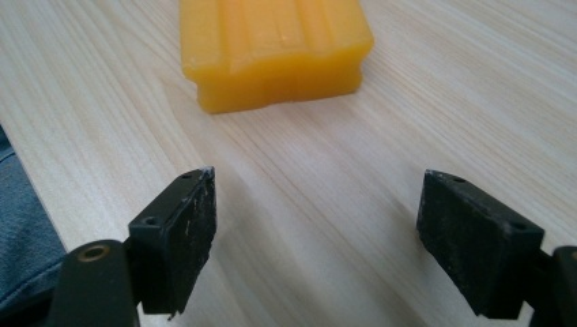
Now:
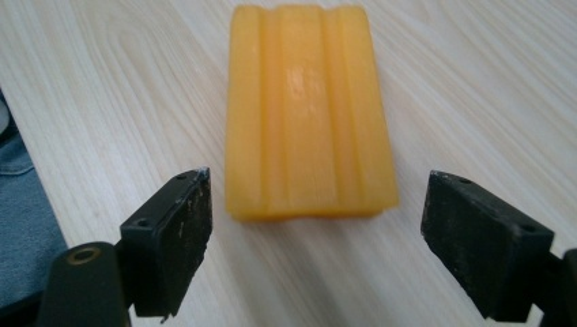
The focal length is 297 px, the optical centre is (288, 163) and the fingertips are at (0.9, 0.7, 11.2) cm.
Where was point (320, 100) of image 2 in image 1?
out of view
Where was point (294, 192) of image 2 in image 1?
[257, 45]
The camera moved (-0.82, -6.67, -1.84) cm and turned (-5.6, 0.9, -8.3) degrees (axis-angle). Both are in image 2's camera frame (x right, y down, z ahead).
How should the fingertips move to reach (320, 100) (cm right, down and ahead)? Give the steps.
Same point in image 1: out of view, so can't triangulate
Depth by eye ~ 13.6 cm
Right of the camera = (x - centre x) * depth / focal length = (320 - 288) * 13.6 / 297 = 1.5 cm
Down from the camera = (y - centre y) * depth / focal length = (100 - 163) * 13.6 / 297 = -2.9 cm
Offset = (right, down, depth) - fingertips = (1.5, -2.9, 13.6) - (0.9, 0.7, 11.2) = (0.6, -3.6, 2.4) cm
Would the fingertips close on that exact spot? no
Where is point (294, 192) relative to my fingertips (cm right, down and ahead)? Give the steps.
Same point in image 1: (257, 45)
Lens distortion: small
Corrected for the turn = (257, 45) rotated by (5.6, -0.9, 8.3) degrees = (271, 6)
Parallax in y = 6 - 192 = -186 px
Pixels from centre = 6 - 163 = -157 px
Depth = (focal length * move down - pixels from centre * move ahead) / parallax = (297 * (-6.67) - (-157) * (-1.84)) / (-186) = (-1980.99 - 288.88) / (-186) = -2269.87 / (-186) = 12.2 cm
Right of the camera = (x - centre x) * depth / focal length = (294 - 288) * 12.2 / 297 = 0.2 cm
Down from the camera = (y - centre y) * depth / focal length = (192 - 163) * 12.2 / 297 = 1.2 cm
Offset = (right, down, depth) - fingertips = (0.2, 1.2, 12.2) - (0.9, 0.7, 11.2) = (-0.7, 0.5, 1.0) cm
Would the fingertips close on that exact spot? maybe
